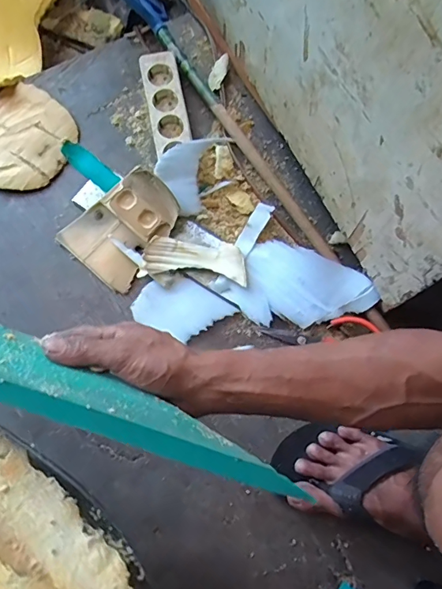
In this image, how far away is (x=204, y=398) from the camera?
369 millimetres

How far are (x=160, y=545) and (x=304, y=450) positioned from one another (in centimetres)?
21.5

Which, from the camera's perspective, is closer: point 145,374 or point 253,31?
point 145,374

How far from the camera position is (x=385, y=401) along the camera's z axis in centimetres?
36.5

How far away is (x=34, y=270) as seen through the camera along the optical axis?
0.63 meters

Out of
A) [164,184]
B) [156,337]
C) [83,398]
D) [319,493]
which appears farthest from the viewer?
[164,184]

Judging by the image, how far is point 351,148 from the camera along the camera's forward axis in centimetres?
48.0

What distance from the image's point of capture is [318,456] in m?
0.56

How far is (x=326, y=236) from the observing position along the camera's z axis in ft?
2.14

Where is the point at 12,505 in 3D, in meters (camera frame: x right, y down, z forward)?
(-0.161, 0.164, 0.341)

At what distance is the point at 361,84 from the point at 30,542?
0.48 metres

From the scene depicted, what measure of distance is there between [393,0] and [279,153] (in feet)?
1.13

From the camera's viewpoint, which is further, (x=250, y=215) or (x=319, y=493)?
(x=250, y=215)

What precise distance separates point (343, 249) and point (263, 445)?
11.48 inches

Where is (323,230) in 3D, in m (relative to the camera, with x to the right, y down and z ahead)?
(0.152, -0.094, 0.651)

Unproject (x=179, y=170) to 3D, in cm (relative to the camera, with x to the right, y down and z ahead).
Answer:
(-5.7, -17.1, 61.0)

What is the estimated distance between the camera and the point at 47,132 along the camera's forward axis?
0.66 metres

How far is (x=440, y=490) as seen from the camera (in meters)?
0.23

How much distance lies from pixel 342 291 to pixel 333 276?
24 millimetres

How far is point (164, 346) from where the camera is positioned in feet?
1.20

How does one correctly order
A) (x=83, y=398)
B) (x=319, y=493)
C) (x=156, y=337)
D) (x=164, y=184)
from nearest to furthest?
1. (x=83, y=398)
2. (x=156, y=337)
3. (x=319, y=493)
4. (x=164, y=184)

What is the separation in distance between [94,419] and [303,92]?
17.02 inches

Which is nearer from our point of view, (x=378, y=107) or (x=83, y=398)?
(x=83, y=398)
